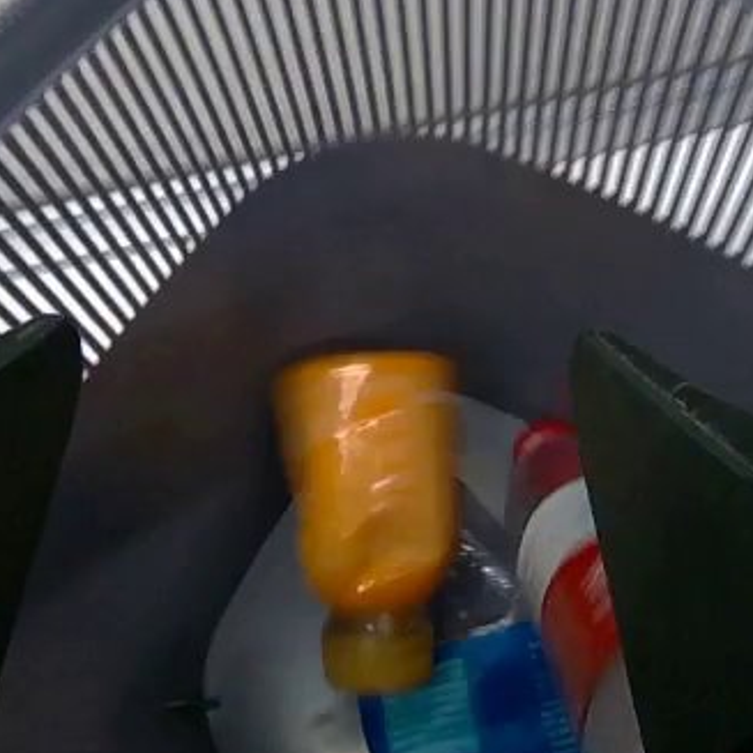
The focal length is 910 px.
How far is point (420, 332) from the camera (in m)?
0.327
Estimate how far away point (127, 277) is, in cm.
24.6
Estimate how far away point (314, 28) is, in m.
0.241
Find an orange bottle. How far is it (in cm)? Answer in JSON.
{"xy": [364, 417], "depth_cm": 29.7}
